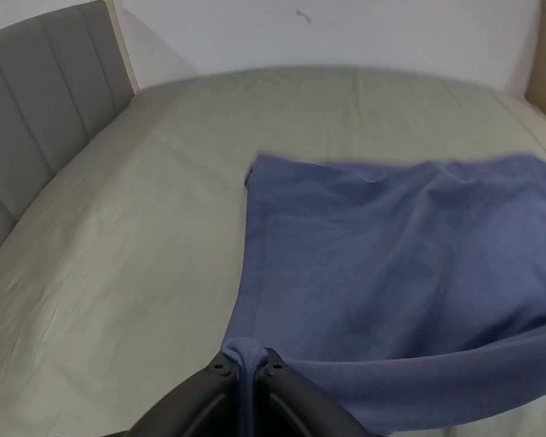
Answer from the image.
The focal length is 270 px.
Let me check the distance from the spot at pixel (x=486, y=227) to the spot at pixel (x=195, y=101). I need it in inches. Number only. 24.8
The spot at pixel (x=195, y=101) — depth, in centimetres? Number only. 60.5
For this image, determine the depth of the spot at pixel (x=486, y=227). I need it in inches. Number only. 10.1
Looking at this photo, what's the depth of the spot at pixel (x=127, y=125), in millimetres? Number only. 561
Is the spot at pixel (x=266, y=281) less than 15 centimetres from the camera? no
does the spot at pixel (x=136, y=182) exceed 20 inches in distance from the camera no
